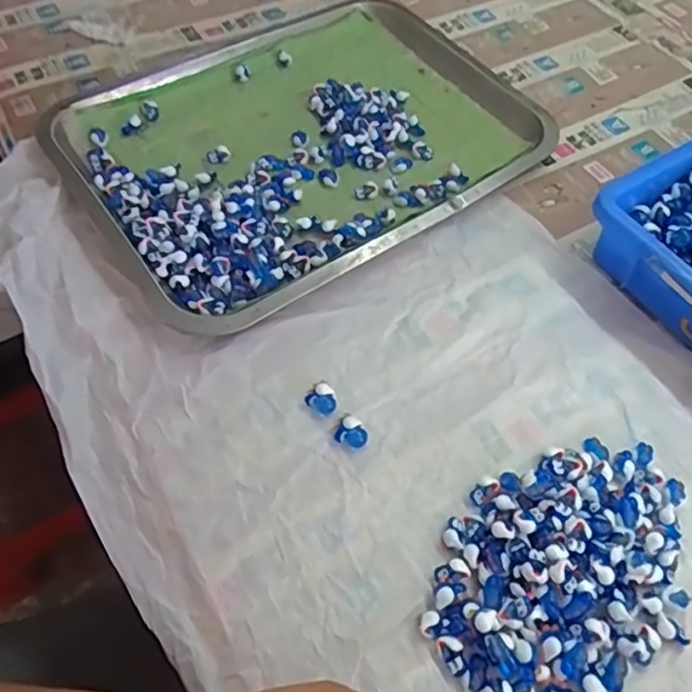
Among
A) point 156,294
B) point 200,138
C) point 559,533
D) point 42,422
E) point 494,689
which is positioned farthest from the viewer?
point 42,422

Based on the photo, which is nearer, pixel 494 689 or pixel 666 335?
pixel 494 689

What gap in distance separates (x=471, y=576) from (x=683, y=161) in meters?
0.32

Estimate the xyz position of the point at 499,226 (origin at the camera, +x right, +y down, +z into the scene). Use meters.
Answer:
(0.115, -0.090, 0.460)

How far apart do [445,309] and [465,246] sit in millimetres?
58

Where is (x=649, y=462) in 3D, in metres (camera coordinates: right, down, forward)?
(0.176, 0.067, 0.358)

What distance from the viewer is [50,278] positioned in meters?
0.42

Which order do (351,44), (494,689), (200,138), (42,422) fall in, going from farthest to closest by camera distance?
(42,422) → (351,44) → (200,138) → (494,689)

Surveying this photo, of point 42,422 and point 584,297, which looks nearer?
point 584,297

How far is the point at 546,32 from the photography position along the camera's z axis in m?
0.60

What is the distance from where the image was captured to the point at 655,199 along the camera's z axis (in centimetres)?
42.8

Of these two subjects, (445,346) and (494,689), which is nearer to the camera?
(494,689)

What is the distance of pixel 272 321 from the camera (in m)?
0.41

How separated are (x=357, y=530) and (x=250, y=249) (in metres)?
0.20

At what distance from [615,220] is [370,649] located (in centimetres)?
29.4

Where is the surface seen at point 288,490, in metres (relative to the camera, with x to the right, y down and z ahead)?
(-0.032, 0.081, 0.356)

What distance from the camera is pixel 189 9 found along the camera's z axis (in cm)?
59.9

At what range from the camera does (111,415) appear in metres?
0.38

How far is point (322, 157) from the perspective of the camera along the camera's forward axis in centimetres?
48.6

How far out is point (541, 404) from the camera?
385 millimetres

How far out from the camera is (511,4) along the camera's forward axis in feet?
2.02

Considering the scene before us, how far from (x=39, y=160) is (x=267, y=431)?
0.963 feet

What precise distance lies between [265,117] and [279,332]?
222 millimetres
